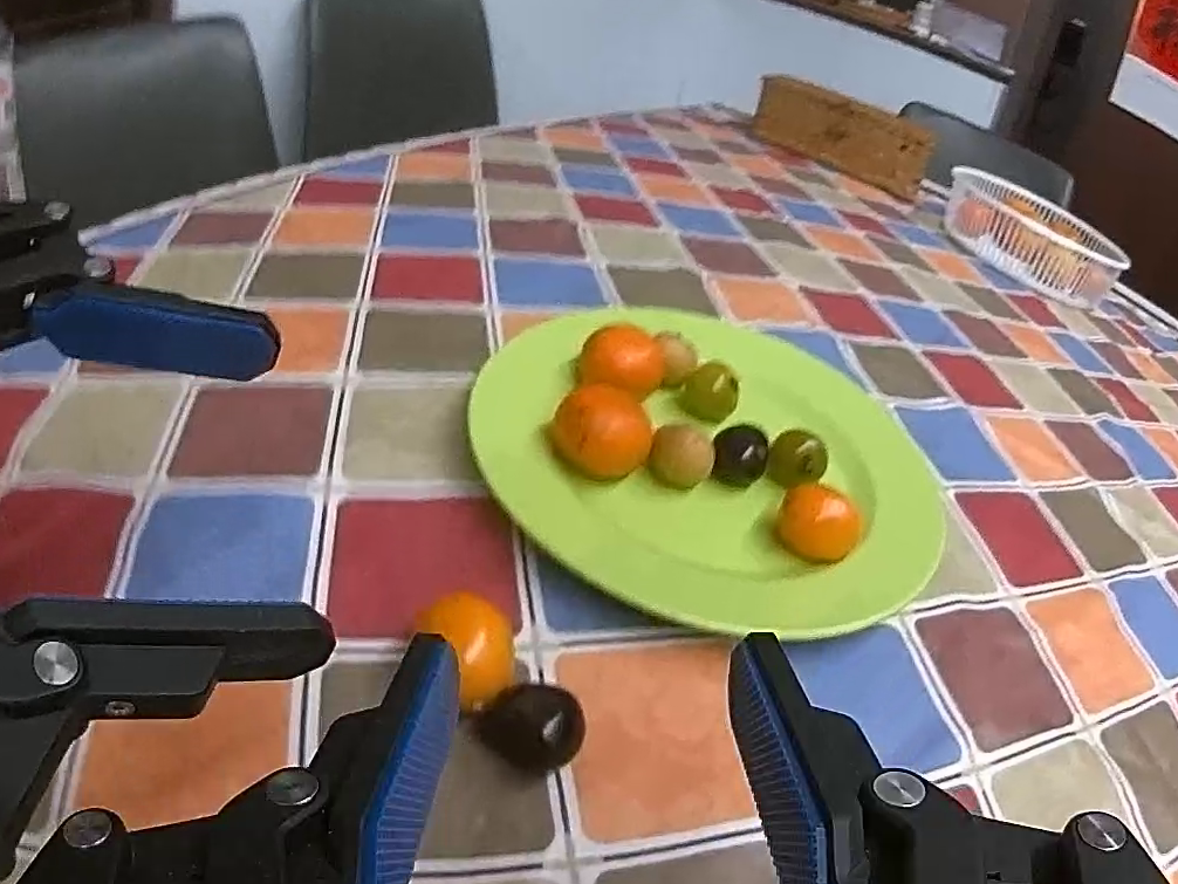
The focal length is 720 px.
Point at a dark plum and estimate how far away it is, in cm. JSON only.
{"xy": [534, 724], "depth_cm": 19.0}
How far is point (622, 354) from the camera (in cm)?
32.6
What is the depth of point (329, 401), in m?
0.315
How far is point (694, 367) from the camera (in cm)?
35.2
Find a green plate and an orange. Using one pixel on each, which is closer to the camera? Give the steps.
Green plate: at (701, 575), depth: about 25.9 cm
Orange: at (473, 639), depth: about 20.4 cm
Comparison: 20.4 < 25.9
Closer: orange
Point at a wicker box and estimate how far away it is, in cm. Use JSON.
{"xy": [842, 130], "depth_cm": 87.2}
